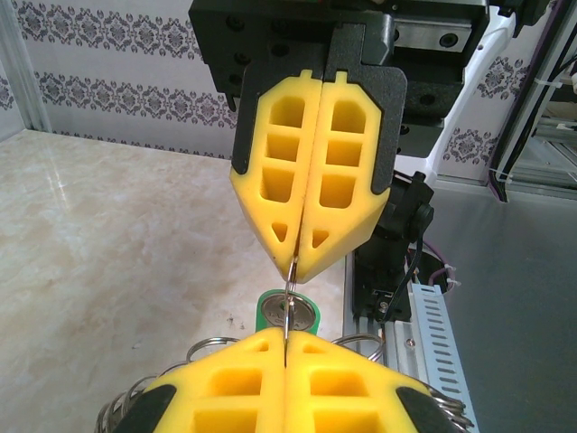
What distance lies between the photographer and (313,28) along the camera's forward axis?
0.119 m

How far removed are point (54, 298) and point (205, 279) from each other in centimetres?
17.4

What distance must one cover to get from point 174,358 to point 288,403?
0.342 meters

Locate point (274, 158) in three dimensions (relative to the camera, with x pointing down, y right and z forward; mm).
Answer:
(-18, -4, 114)

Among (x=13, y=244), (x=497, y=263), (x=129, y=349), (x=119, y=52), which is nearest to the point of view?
(x=129, y=349)

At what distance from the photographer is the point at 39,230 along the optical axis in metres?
0.501

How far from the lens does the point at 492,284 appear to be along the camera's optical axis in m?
0.494

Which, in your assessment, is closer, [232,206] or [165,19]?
[232,206]

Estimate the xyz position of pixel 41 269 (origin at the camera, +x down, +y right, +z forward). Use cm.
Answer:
(6.8, -31.3, 44.0)

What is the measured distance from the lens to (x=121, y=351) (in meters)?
0.362

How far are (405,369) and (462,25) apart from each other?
346mm

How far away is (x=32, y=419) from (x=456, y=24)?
0.412 metres

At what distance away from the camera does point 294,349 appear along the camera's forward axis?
3.12 inches

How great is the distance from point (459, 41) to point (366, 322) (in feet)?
1.158

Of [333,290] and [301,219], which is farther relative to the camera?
[333,290]

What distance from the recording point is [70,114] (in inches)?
31.69

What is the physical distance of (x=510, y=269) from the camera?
52.3 centimetres

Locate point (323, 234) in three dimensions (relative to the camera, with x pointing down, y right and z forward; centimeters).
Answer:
(0.6, 1.1, 11.1)

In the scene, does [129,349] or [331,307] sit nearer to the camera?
[129,349]

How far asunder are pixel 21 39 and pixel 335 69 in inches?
35.25

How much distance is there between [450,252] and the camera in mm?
542

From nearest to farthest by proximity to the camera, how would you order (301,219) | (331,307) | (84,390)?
1. (301,219)
2. (84,390)
3. (331,307)

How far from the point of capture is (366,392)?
0.066m
